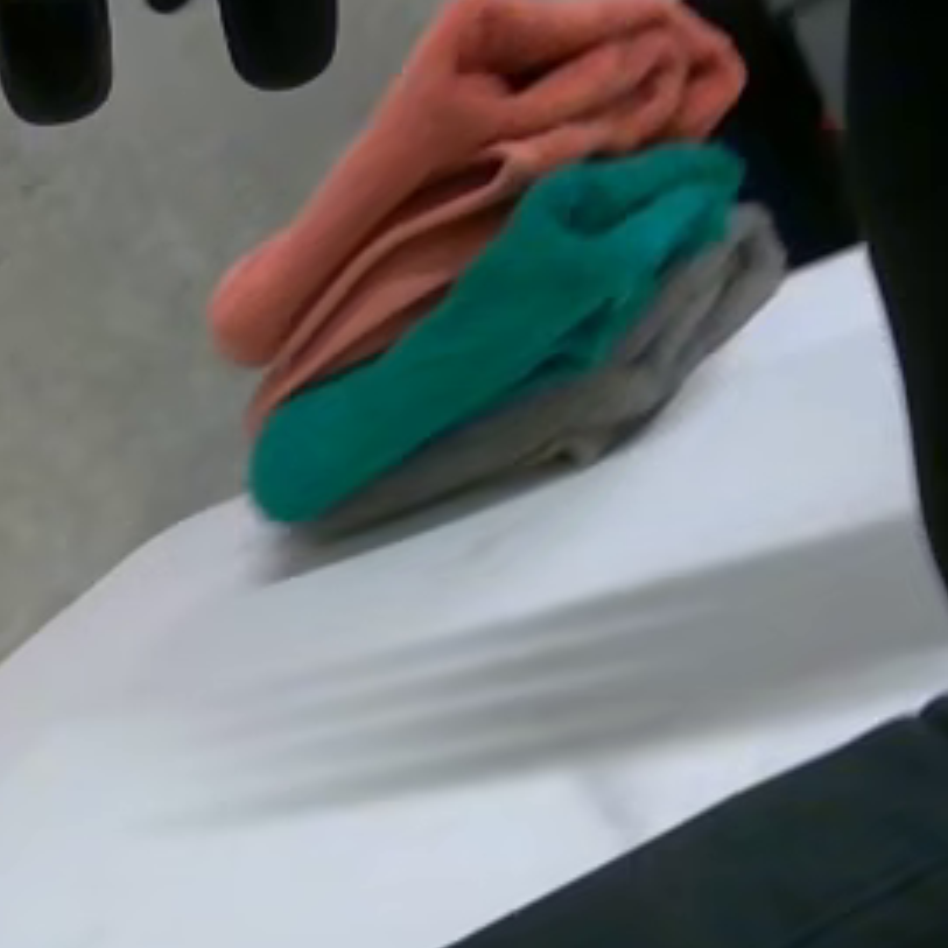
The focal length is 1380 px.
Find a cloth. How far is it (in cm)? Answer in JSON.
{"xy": [550, 295], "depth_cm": 50.1}
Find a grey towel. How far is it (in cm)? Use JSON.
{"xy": [582, 418], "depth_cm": 53.7}
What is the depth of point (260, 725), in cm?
47.8
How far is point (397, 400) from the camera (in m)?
0.544
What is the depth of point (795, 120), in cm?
172.3
